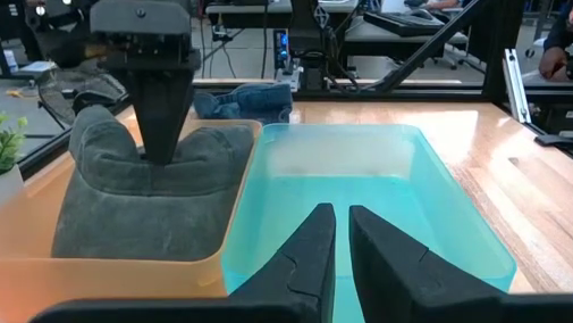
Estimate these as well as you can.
Q1. Is the camera closer to the surface at column 249, row 241 than to the surface at column 510, row 279?
A1. no

Q2. Which one's further back, the surface at column 565, row 91 or the surface at column 249, row 18?
A2. the surface at column 249, row 18

Q3. Which of the surface at column 295, row 35 and the surface at column 310, row 254 is the camera farther from?
A3. the surface at column 295, row 35

Q4. Between the surface at column 249, row 241 and the surface at column 310, row 254, how far is it?
A4. about 10.3 inches

Q5. From where this photo was taken, how far away is the surface at column 439, row 241?
A5. about 13.6 inches

Q6. So how far is the surface at column 249, row 18 from the surface at column 439, row 241?
A6. about 39.5 inches

